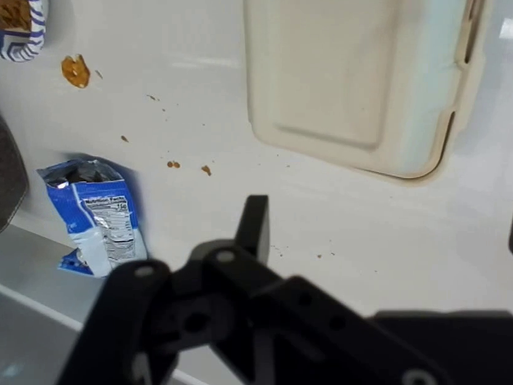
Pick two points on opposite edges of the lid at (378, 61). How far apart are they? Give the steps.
Real size ~ 14.7 cm
Opposite edges: (247, 61), (481, 61)
Size in pixels = 481 - 247 = 234 px
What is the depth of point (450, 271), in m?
0.405
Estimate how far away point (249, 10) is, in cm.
27.6
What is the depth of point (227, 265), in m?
0.111
